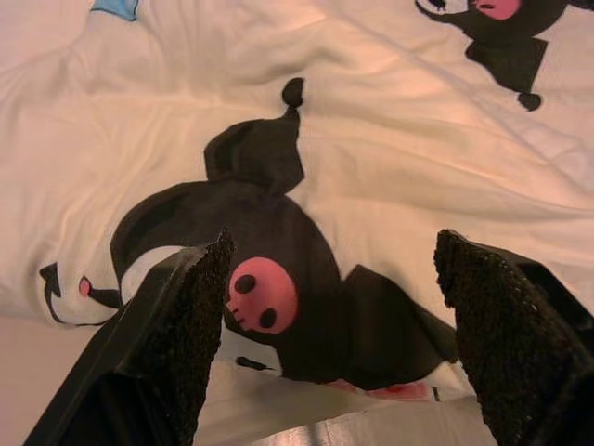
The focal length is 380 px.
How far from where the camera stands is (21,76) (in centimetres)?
27.0

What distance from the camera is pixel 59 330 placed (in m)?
0.284

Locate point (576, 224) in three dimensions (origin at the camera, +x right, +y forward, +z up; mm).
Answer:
(127, 171, -2)

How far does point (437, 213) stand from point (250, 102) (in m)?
0.132

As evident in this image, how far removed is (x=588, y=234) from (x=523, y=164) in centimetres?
4.2

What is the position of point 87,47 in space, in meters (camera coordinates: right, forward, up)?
(-0.151, 0.271, 0.124)

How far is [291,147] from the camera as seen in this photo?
0.700 feet

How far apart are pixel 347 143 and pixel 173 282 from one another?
0.495 feet

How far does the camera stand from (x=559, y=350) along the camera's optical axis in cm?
6.2

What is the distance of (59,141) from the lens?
0.794 ft

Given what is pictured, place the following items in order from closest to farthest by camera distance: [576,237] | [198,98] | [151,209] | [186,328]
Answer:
[186,328]
[576,237]
[151,209]
[198,98]

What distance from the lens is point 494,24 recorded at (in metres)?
0.328

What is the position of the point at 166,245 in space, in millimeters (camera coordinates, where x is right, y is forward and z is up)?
(-70, 204, -14)

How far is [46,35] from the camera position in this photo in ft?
1.126

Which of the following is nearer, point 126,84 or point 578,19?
point 126,84

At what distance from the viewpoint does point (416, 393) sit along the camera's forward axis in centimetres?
20.2

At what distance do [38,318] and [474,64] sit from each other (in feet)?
1.239

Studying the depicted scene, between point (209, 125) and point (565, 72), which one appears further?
point (565, 72)

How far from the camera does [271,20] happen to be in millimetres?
229

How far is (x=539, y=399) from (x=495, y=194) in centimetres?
13.2

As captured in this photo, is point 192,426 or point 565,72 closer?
point 192,426

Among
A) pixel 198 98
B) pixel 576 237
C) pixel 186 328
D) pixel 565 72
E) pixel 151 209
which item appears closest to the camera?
pixel 186 328

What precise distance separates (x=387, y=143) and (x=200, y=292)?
5.68 inches
